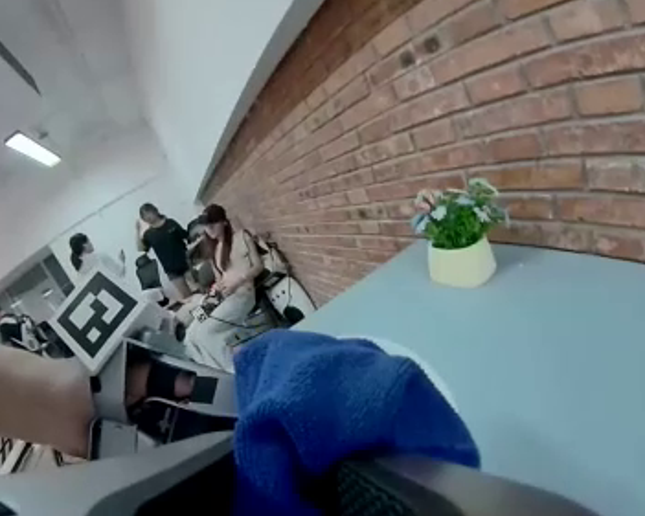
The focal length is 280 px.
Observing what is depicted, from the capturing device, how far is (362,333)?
51.7 centimetres

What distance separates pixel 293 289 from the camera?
2007 mm

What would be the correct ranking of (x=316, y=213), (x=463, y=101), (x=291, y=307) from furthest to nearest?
(x=291, y=307) > (x=316, y=213) > (x=463, y=101)

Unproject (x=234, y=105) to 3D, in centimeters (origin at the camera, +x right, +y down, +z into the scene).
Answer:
(-34.1, -63.2, 105.6)

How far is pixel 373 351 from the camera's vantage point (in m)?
0.097

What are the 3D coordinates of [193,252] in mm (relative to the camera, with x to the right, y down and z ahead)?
(-1165, -72, 2388)

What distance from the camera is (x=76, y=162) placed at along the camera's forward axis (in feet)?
10.906

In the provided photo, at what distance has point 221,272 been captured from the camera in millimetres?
1971

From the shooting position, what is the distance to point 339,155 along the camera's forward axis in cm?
94.2

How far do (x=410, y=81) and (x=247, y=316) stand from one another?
162.6 centimetres

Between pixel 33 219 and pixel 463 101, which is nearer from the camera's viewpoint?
pixel 463 101

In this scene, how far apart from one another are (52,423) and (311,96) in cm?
101.1

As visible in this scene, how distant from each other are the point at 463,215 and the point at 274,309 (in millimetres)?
1750

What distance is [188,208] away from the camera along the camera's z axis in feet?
13.563

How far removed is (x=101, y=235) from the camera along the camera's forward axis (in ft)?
11.633

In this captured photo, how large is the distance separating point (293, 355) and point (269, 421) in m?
0.025

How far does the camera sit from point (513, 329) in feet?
1.209

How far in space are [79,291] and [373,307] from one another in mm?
515

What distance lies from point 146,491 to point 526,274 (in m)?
0.592

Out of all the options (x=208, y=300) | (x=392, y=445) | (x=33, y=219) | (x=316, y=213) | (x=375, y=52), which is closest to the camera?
(x=392, y=445)

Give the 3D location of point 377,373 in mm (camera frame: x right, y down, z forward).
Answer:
(19, 39, 89)

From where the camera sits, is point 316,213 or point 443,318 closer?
point 443,318

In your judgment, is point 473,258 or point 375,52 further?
point 375,52
